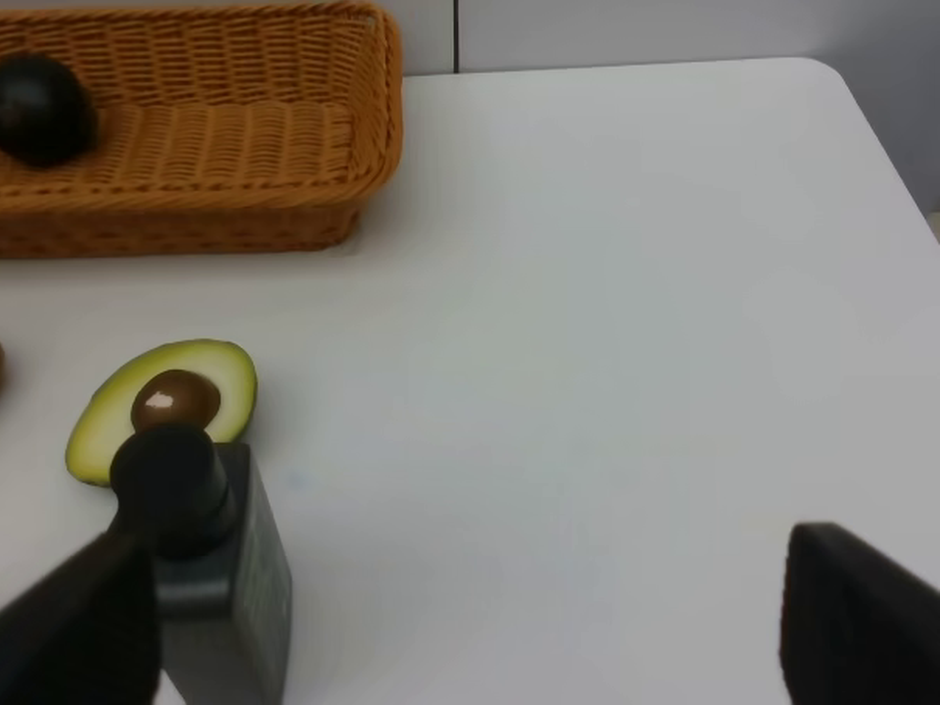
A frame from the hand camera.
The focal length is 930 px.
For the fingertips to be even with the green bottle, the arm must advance 156 millimeters.
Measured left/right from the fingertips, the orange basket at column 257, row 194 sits 98 millimeters left.
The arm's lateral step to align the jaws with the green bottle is 82 millimeters left.
